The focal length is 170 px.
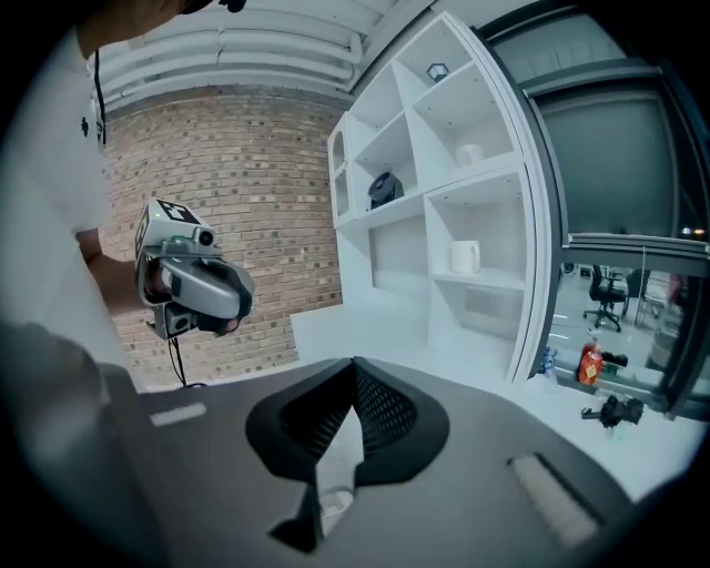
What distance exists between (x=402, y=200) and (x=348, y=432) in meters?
0.668

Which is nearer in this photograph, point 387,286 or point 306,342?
point 306,342

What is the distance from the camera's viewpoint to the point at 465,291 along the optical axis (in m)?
0.589

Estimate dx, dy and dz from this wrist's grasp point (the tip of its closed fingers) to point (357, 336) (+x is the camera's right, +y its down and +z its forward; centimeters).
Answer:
(1.6, 18.3, 57.2)

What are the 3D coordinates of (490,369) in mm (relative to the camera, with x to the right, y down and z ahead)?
(368, 245, 350)

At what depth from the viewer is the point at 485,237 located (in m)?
0.562

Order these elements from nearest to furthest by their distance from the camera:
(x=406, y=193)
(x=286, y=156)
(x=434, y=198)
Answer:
(x=434, y=198)
(x=406, y=193)
(x=286, y=156)

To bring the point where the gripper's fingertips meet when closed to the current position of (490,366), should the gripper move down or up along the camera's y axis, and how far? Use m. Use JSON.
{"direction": "down", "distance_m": 0.188}

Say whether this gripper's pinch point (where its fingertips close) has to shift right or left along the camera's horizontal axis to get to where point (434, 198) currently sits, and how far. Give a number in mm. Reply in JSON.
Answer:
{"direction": "right", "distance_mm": 244}

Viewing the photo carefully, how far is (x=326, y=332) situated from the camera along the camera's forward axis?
2.449ft

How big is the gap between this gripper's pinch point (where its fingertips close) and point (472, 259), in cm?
46.8

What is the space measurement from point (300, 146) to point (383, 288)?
1209 mm

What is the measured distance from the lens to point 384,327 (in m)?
0.730

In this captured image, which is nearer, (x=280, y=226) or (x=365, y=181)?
(x=365, y=181)

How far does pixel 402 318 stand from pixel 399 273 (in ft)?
1.055

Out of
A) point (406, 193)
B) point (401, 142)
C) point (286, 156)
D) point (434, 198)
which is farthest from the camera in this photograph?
point (286, 156)

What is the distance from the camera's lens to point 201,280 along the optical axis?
0.110 metres

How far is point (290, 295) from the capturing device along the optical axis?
1.104 m

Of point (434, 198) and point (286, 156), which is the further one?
point (286, 156)

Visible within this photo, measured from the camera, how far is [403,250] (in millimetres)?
960

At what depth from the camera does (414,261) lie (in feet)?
2.947

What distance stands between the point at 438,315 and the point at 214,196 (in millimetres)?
1343

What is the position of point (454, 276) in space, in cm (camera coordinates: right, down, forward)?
(26.8, -0.9, 41.8)

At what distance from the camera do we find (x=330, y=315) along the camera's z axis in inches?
37.77

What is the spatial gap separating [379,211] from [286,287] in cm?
78.1

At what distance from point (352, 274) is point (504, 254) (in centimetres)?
87.4

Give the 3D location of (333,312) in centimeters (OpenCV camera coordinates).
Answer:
(-13.7, 19.7, 101.2)
